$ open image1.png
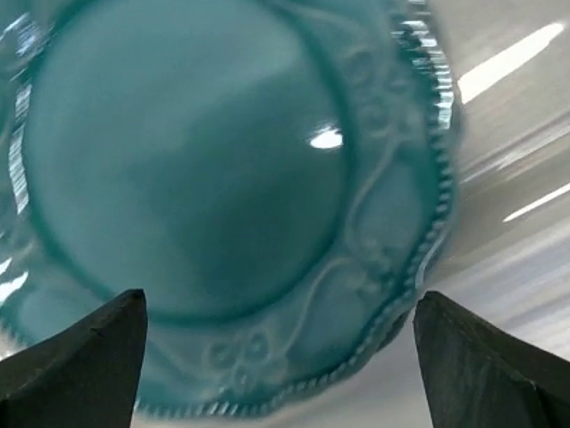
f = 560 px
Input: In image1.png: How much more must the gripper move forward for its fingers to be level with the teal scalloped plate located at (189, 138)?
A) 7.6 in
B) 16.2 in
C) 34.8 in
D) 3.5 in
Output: D
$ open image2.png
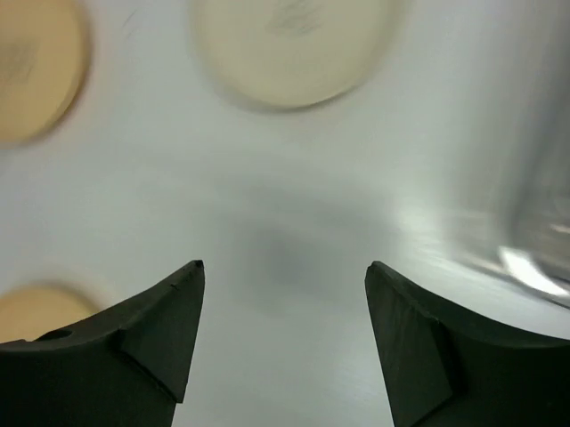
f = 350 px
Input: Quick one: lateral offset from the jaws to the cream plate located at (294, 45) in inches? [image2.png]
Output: Right by 0.3 in
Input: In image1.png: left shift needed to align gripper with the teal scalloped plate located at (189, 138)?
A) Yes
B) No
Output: A
